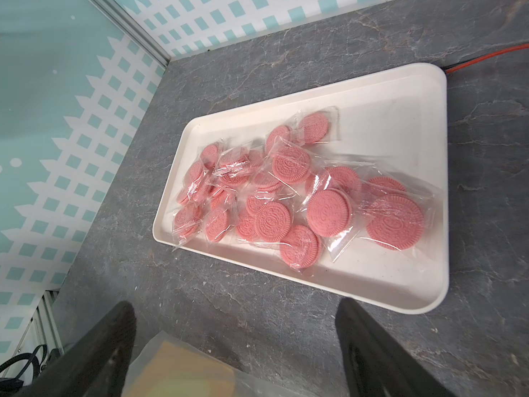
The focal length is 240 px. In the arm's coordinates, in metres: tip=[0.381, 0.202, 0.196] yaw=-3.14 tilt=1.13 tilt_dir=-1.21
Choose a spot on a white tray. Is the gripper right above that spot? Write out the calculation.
White tray: pixel (392, 103)
Going straight down, the gripper lands at: (352, 332)
Error right in the picture ≈ 0.093 m
Error up in the picture ≈ 0.208 m
Picture right, in the arm's axes = (cos(yaw), sin(yaw)) = (cos(-3.14), sin(-3.14)) = (-1.000, -0.002)
Picture up, in the arm's axes = (-sin(yaw), cos(yaw)) = (0.002, -1.000)
Move = error right × picture right + error up × picture up = 0.093 × (-1.000, -0.002) + 0.208 × (0.002, -1.000) = (-0.093, -0.208) m
Goal = tip + move = (0.381, 0.202) + (-0.093, -0.208) = (0.288, -0.006) m
Length of the move = √((-0.093)² + (-0.208)²) = 0.228 m
Lined up (within 0.02 m)? 0.228 ≥ 0.02, so no
